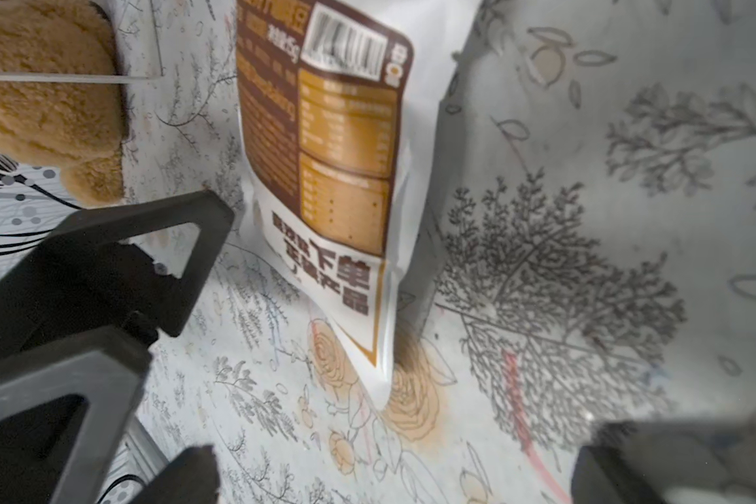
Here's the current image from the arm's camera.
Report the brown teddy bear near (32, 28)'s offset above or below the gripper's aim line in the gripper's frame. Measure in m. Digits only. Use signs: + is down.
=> -0.064
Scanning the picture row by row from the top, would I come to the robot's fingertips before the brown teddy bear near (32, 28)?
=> no
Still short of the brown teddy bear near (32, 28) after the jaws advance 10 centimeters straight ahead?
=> yes
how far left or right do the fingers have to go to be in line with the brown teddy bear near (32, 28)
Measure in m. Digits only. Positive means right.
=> -0.248
